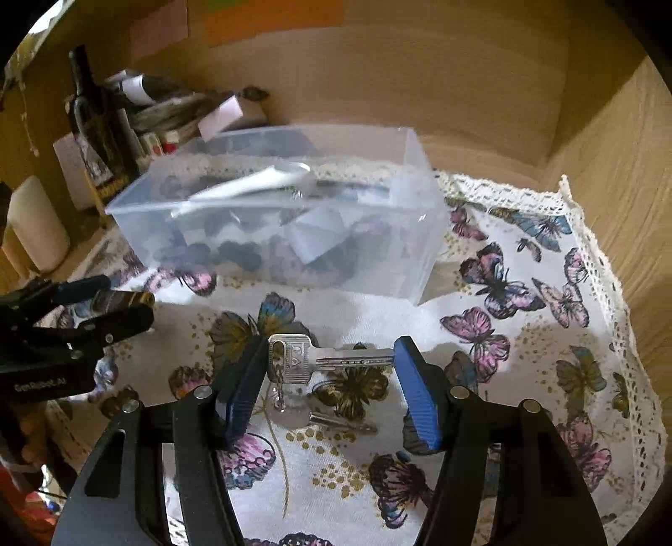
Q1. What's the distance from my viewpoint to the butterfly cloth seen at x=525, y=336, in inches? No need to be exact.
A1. Depth: 6 inches.

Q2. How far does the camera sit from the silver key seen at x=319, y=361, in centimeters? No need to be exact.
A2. It's 12 centimeters away.

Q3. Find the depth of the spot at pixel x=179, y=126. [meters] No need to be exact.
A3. Approximately 0.26 meters.

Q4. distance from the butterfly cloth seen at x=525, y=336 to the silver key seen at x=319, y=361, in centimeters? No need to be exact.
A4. Around 15 centimeters, point to point.

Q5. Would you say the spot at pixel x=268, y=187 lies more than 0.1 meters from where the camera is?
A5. Yep

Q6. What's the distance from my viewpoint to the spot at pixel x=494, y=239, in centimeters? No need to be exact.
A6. Somewhere near 21 centimeters.

